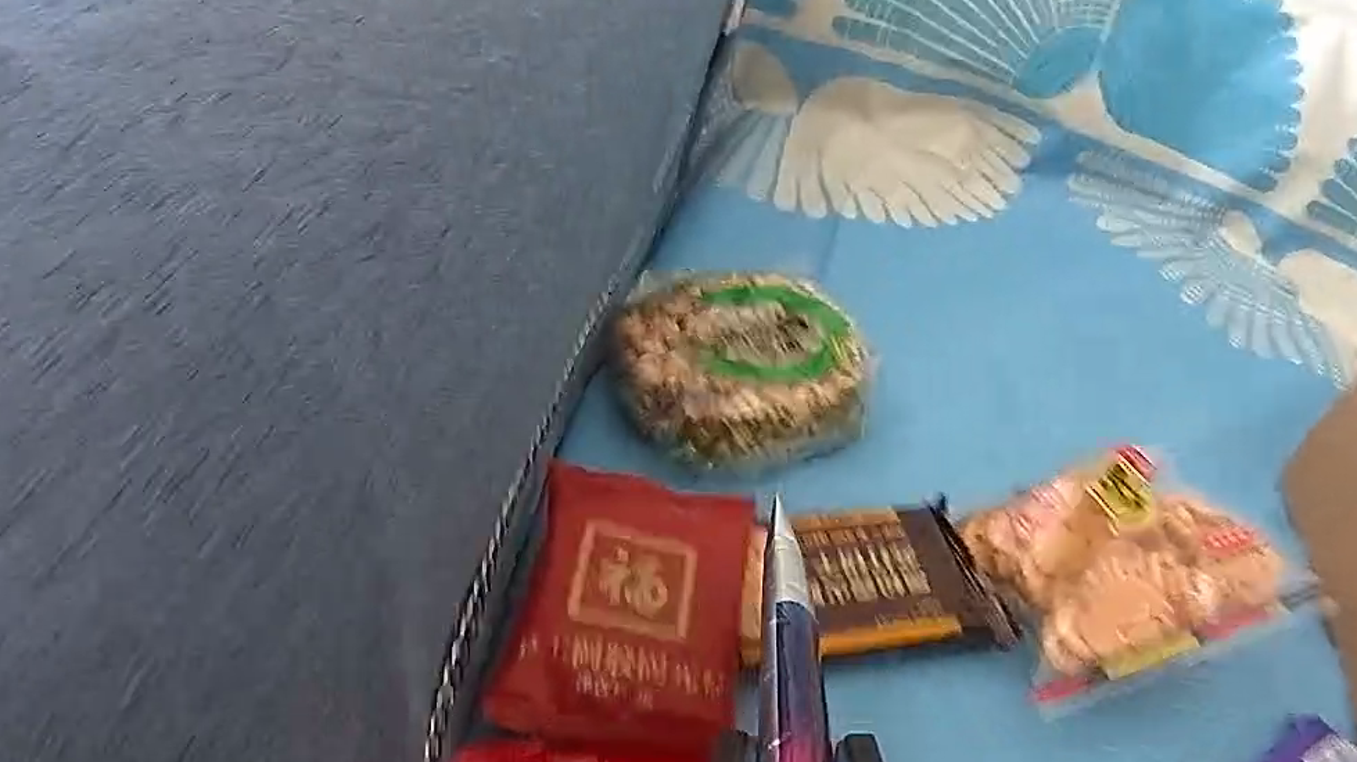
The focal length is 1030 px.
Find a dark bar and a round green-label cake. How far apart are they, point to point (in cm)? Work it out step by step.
Dark bar: at (878, 579), depth ≈ 27.6 cm
Round green-label cake: at (743, 365), depth ≈ 31.8 cm
Gap across the image ≈ 7.4 cm
Depth gap = 31.8 − 27.6 = 4.2 cm
Straight-line distance = √(gap across the image² + depth gap²) = √(7.4² + 4.2²) = 8.5 cm
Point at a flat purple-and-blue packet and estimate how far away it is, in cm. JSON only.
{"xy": [793, 692], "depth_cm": 13.6}
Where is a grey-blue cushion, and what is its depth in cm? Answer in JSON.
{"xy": [208, 248], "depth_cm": 10.5}
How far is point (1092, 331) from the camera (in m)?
0.434
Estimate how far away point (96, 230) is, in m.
0.091
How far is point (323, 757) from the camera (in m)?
0.124
